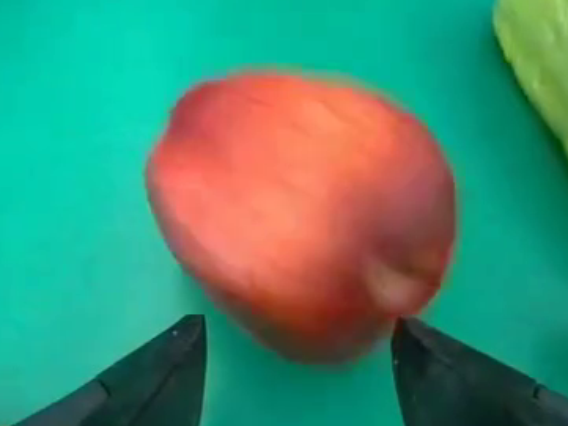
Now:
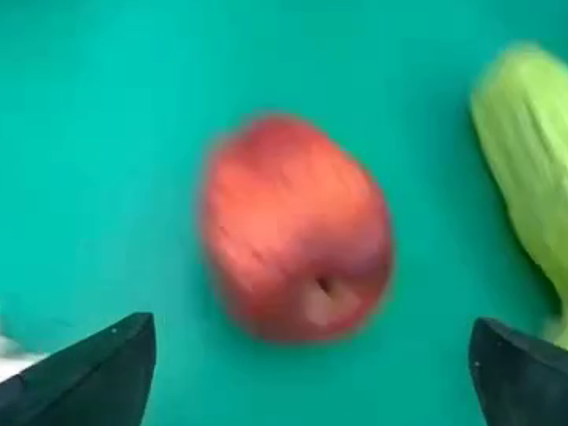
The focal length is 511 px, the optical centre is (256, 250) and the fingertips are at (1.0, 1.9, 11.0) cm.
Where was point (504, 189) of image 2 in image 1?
[554, 123]
